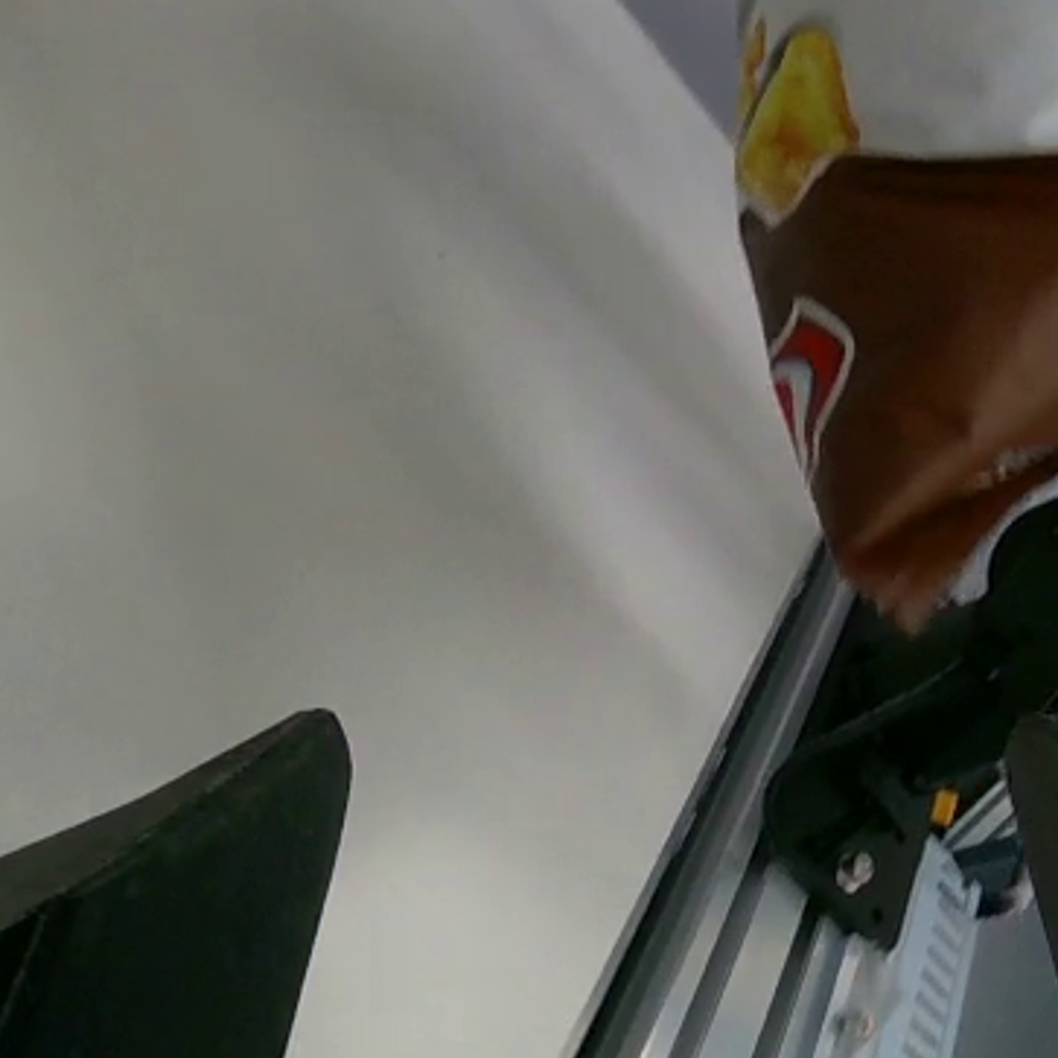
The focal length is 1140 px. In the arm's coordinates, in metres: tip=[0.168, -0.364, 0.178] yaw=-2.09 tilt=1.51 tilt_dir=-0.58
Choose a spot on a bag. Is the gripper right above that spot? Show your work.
Bag: at (1036, 135)
Where the gripper would land: (167, 1007)
Offset right in the picture: about 0.004 m
Offset up in the picture: about 0.073 m
Picture right, in the arm's axes = (cos(yaw), sin(yaw)) = (cos(-2.09), sin(-2.09)) = (-0.496, -0.868)
Picture up, in the arm's axes = (-sin(yaw), cos(yaw)) = (0.868, -0.496)
Move = offset right * picture right + offset up * picture up = 0.004 * (-0.496, -0.868) + 0.073 * (0.868, -0.496) = (0.061, -0.040) m
New position = tip + move = (0.168, -0.364) + (0.061, -0.040) = (0.229, -0.404) m
Distance to move = sqrt(0.061^2 + (-0.040)^2) = 0.073 m
Lined up (within 0.02 m)? 0.073 >= 0.02, so no
